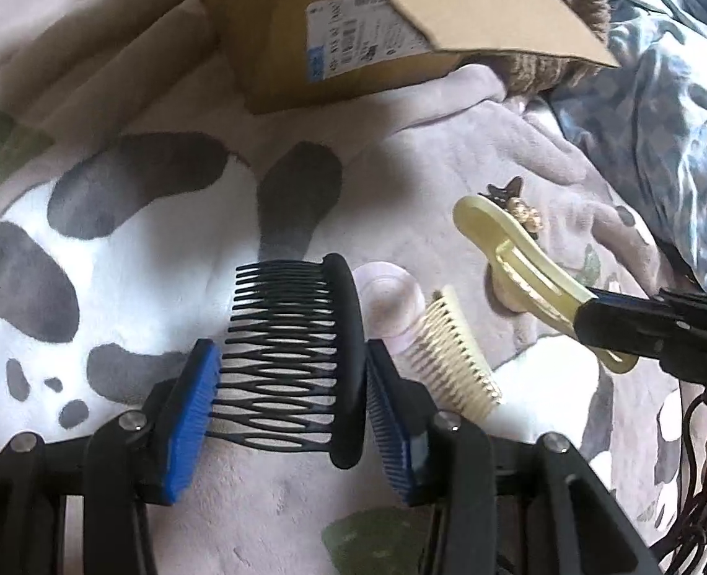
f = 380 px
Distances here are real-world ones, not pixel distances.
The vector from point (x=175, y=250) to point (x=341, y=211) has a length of 10 cm.
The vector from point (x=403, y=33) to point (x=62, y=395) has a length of 30 cm.
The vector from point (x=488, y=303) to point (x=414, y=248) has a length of 7 cm.
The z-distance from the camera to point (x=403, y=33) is 21 cm.
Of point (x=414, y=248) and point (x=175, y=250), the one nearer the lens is point (x=175, y=250).
